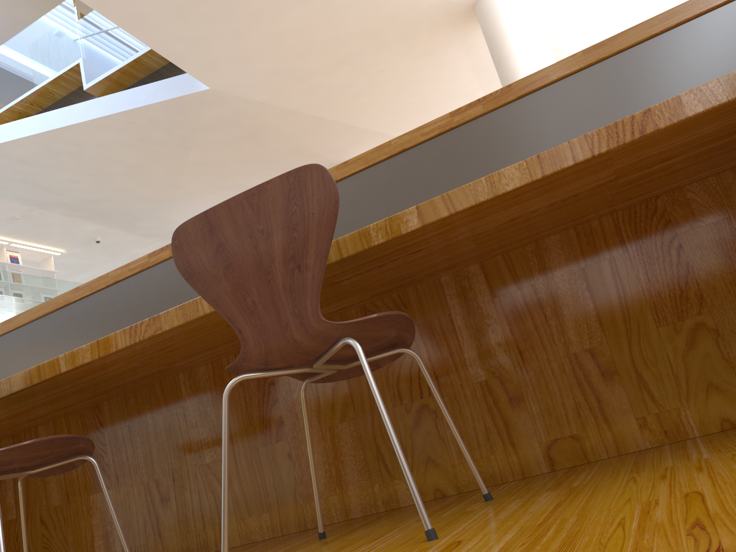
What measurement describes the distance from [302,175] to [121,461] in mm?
1423

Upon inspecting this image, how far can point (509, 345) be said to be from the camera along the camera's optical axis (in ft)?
5.40

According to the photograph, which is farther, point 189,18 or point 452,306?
point 189,18

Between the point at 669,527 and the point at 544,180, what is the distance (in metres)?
0.74

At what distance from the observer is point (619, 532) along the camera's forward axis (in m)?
0.68

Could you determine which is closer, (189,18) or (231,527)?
(231,527)

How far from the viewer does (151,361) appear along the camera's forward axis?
71.1 inches

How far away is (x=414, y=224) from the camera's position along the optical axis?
1.32 metres

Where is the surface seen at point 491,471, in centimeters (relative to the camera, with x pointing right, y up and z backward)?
(31, -50, -162)

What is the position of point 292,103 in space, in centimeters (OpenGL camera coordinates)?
(-73, 167, -617)

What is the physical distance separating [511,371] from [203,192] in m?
7.73

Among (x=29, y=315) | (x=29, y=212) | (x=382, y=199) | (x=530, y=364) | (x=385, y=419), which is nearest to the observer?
(x=385, y=419)

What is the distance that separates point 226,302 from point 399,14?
4.37 m

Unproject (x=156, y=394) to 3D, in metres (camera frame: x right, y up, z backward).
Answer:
(-0.70, -0.39, -2.11)

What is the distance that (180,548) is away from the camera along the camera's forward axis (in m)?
1.98

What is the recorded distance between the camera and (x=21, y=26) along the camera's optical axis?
8864mm

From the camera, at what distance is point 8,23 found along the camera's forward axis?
28.7 feet

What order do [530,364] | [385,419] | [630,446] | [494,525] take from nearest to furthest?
[494,525]
[385,419]
[630,446]
[530,364]

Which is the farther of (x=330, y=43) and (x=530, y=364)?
(x=330, y=43)

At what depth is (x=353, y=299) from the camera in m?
1.73

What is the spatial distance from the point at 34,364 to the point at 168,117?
171 inches

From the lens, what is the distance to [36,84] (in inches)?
264

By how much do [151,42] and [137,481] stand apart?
3.80m
